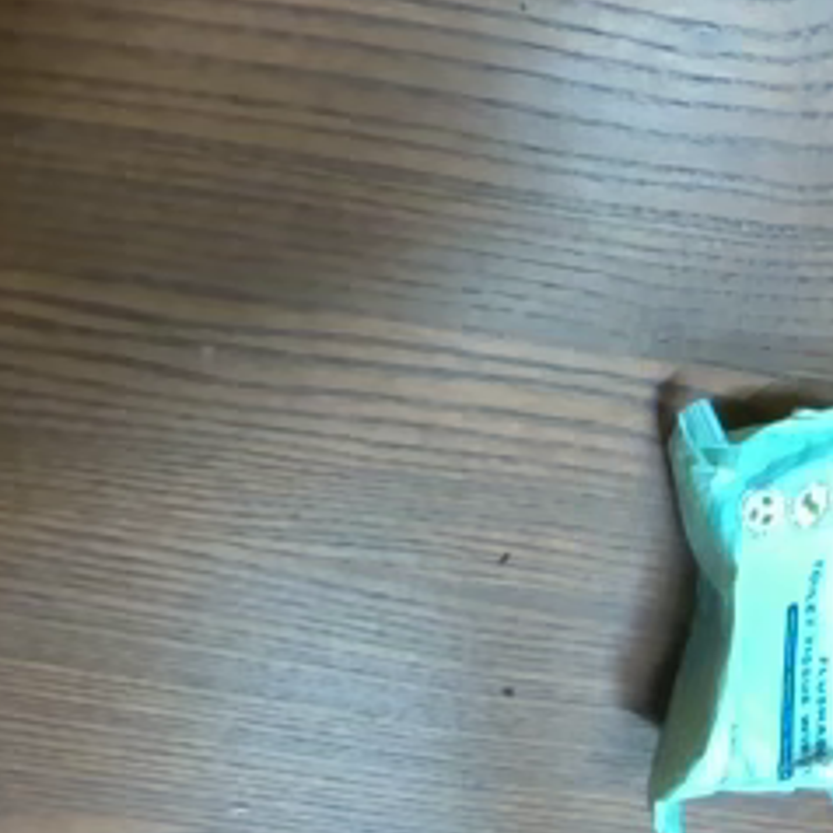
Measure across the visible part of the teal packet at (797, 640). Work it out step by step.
Real size ~ 10.0 cm
Opposite edges: (789, 788), (810, 410)
Size in pixels = sqrt((810 - 789)**2 + (788 - 410)**2) = 379 px
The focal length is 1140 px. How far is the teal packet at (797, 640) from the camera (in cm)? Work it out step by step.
Depth = focal length * real size / size in pixels = 1140 * 10.0 / 379 = 30.1 cm
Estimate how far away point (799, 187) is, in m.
0.291
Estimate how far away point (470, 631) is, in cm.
32.0
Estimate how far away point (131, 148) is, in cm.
28.1
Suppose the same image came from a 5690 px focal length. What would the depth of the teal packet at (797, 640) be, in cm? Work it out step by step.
Depth = focal length * real size / size in pixels = 5690 * 10.0 / 379 = 150.1 cm
